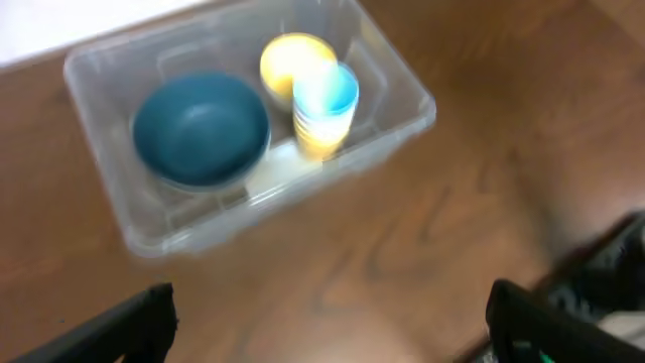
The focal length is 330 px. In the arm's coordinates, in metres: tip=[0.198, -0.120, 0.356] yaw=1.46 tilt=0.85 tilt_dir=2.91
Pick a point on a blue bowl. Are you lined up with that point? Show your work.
Blue bowl: at (200, 124)
Going straight down, the gripper lands at: (286, 312)
Gap right in the image ≈ -0.136 m
Gap up in the image ≈ 0.249 m
Image right, in the arm's axes = (cos(yaw), sin(yaw)) = (cos(1.46), sin(1.46)) = (0.111, 0.994)
Image up, in the arm's axes = (-sin(yaw), cos(yaw)) = (-0.994, 0.111)
Move = gap right · image right + gap up · image up = -0.136 · (0.111, 0.994) + 0.249 · (-0.994, 0.111) = (-0.263, -0.108) m
New position = tip + move = (0.198, -0.120) + (-0.263, -0.108) = (-0.065, -0.228) m
Distance to move = √((-0.263)² + (-0.108)²) = 0.284 m
Lined up (within 0.02 m)? 0.284 ≥ 0.02, so no
